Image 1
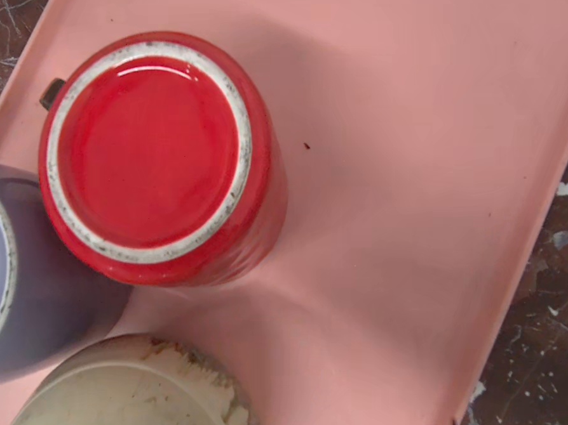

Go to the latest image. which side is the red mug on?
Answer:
left
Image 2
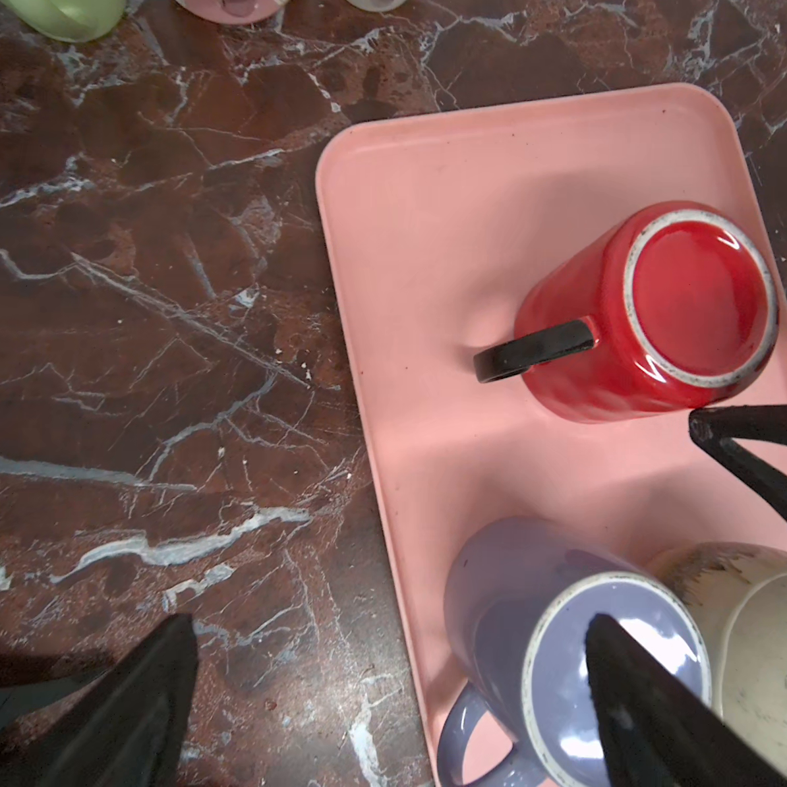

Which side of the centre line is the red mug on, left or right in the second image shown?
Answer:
right
